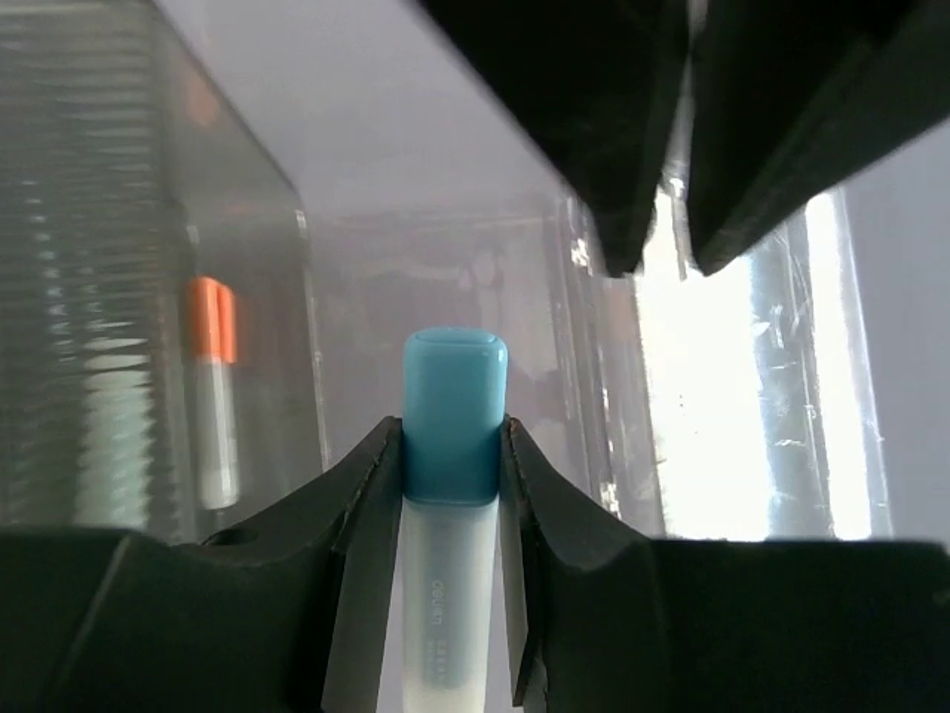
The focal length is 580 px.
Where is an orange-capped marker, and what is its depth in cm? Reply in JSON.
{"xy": [217, 389], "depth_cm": 30.5}
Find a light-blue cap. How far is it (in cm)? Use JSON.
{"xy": [453, 398], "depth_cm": 13.0}
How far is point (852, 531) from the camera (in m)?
0.348
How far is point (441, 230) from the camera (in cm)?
35.8
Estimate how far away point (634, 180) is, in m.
0.071
